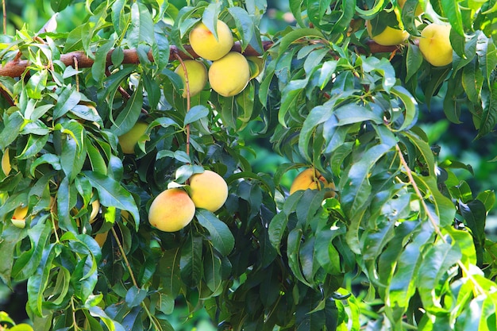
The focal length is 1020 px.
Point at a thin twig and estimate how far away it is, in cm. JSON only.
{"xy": [432, 217], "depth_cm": 142.6}
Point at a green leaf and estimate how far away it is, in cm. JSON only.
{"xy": [409, 268], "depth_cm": 137.4}
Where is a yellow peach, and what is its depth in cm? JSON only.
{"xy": [171, 210], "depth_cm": 175.4}
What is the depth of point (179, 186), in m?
1.786
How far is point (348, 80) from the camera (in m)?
1.635
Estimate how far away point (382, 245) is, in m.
1.434
